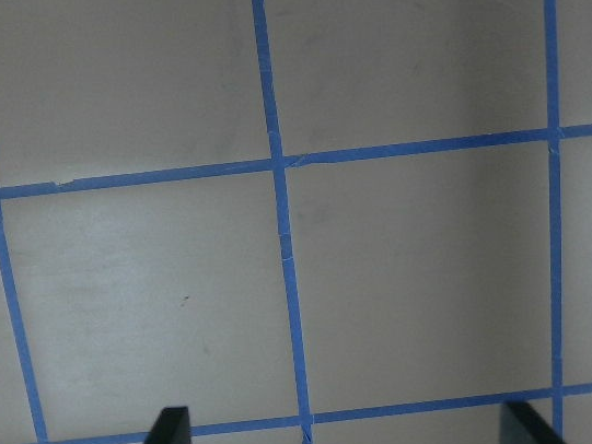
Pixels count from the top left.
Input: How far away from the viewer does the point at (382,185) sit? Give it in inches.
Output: 17.6 inches.
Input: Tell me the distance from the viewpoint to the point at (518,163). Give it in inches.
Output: 17.5 inches.
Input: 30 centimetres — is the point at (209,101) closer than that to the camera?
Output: No.
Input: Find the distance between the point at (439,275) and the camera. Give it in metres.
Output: 0.458 metres.
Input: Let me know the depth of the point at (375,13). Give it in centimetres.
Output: 42.4 centimetres.
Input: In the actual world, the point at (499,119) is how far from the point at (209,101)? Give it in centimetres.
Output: 24.9 centimetres.
